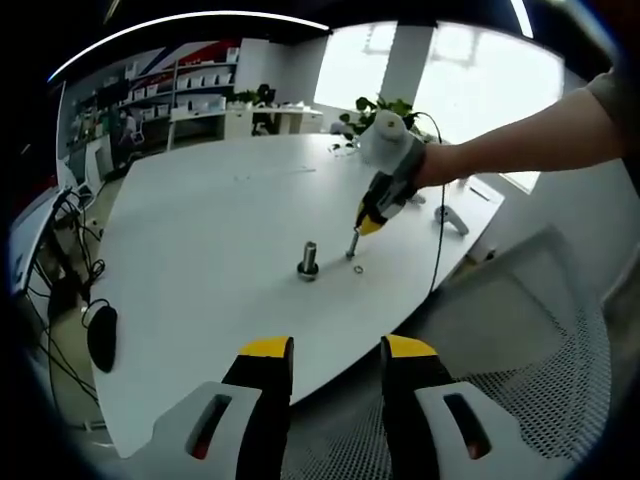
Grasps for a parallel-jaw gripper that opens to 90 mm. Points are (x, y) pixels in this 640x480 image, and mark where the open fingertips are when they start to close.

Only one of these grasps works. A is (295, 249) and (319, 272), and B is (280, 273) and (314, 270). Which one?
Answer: A

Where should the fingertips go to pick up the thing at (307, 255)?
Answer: [[292, 258], [324, 258]]

